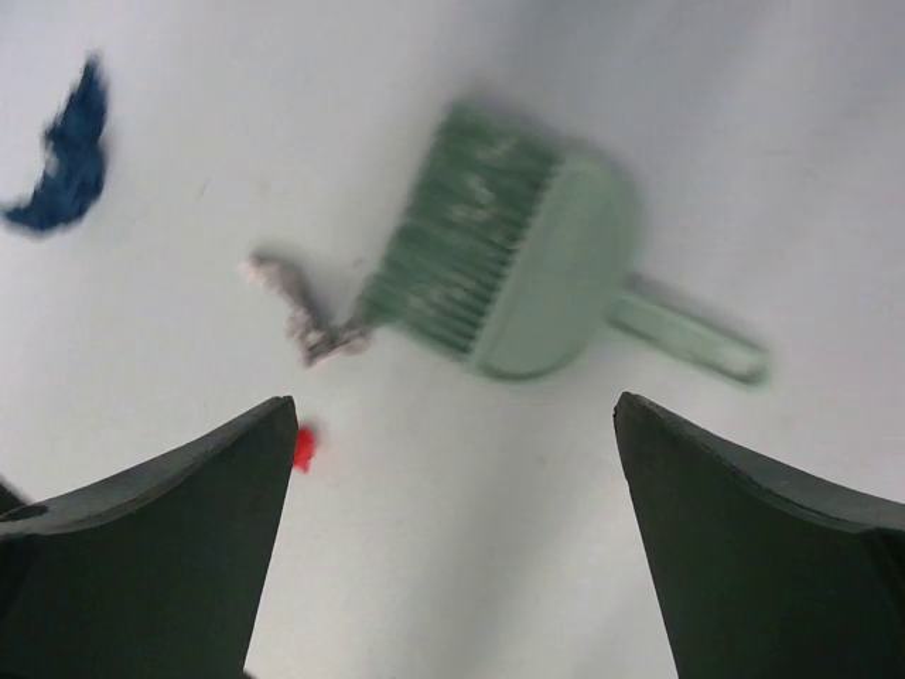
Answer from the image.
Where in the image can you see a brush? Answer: (509, 270)
